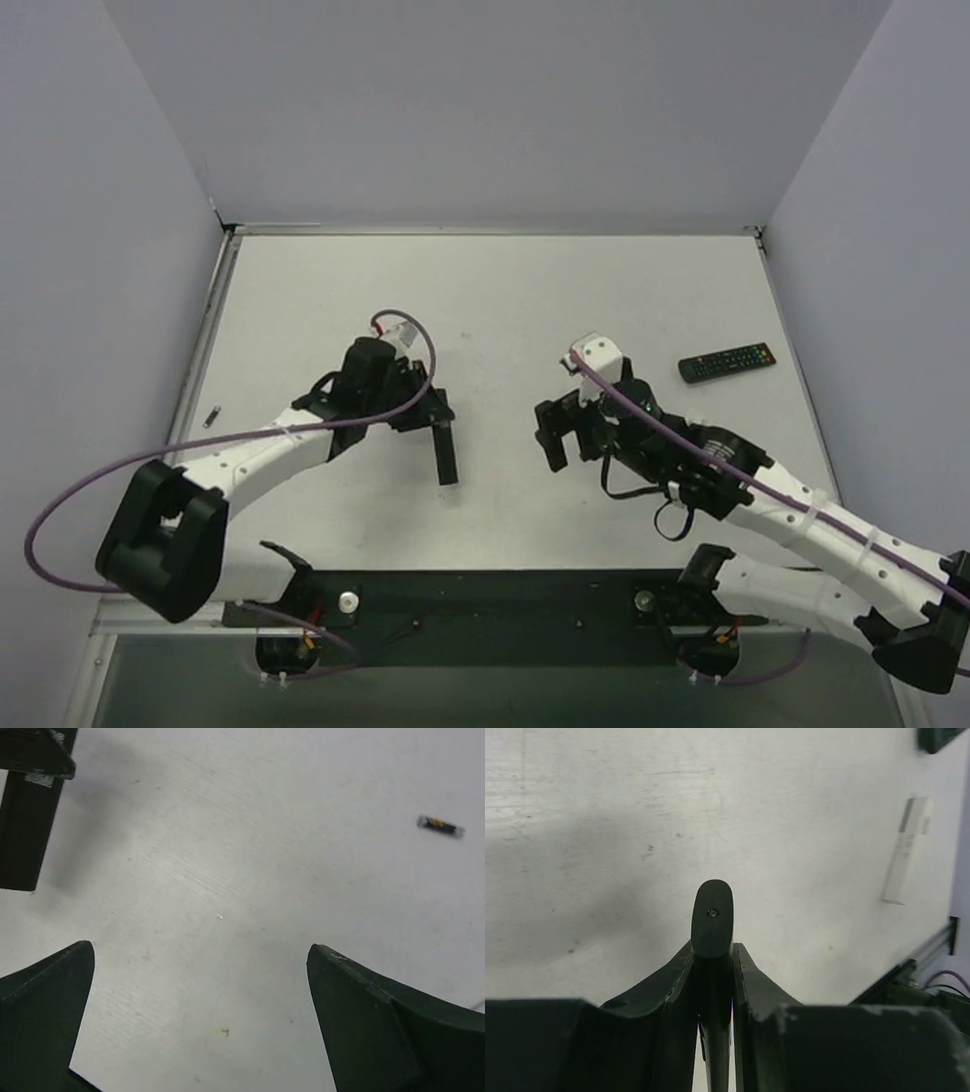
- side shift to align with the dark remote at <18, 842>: 14.1 cm to the left
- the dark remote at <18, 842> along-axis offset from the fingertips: 13.2 cm
